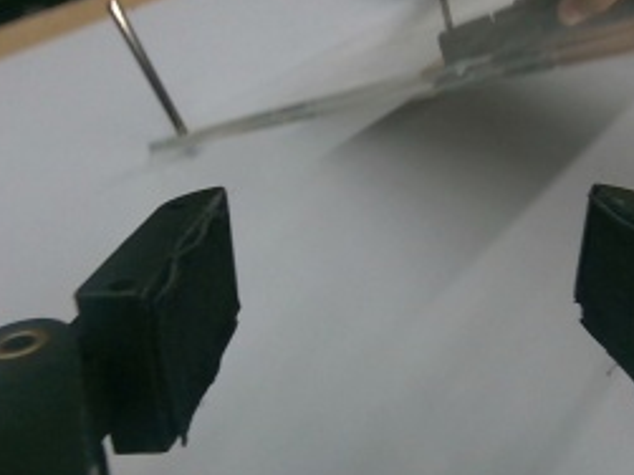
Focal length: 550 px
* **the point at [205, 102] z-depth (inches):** 12.7
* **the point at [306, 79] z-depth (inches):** 13.1
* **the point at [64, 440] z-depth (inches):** 2.4
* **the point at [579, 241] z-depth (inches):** 8.7
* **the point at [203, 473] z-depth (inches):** 6.8
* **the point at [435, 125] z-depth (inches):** 11.4
